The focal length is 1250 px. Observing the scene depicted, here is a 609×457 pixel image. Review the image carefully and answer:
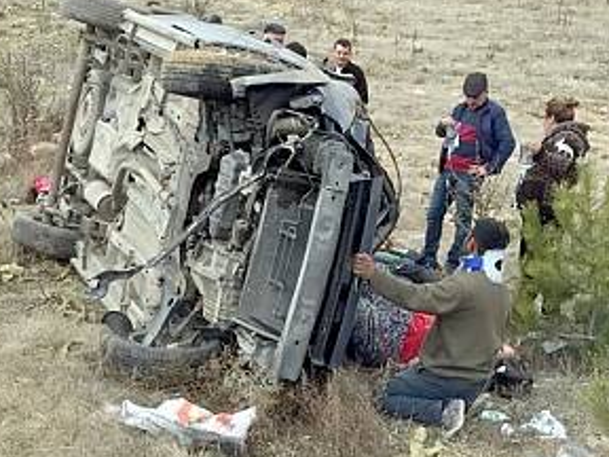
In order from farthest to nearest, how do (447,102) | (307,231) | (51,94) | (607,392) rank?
(447,102) > (51,94) > (307,231) > (607,392)

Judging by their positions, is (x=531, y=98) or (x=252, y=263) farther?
(x=531, y=98)

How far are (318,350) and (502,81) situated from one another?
10.4m

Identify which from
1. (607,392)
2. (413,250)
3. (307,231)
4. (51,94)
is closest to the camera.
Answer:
(607,392)

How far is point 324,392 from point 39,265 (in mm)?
2909

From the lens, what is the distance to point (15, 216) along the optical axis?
8223 millimetres

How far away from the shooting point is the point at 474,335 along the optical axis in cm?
586

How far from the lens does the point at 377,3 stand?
20078 millimetres

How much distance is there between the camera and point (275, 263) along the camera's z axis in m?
5.88

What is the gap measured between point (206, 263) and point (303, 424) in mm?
939

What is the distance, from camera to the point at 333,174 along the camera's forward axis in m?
5.57

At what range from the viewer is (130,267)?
668cm

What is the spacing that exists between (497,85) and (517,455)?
407 inches

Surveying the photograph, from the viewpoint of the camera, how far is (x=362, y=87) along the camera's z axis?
939cm

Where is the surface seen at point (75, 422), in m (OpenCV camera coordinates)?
(-1.02, 0.86, 5.49)

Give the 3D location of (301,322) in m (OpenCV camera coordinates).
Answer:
(-0.01, 0.42, 5.60)

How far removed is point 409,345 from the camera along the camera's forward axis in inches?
256

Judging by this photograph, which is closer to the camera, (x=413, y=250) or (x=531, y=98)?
(x=413, y=250)

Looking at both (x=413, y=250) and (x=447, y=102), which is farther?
(x=447, y=102)

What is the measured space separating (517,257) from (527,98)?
22.5ft

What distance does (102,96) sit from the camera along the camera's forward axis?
7777 mm

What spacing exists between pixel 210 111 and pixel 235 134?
0.18m

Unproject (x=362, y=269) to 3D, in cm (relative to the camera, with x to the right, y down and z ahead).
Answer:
(26, 19, 562)
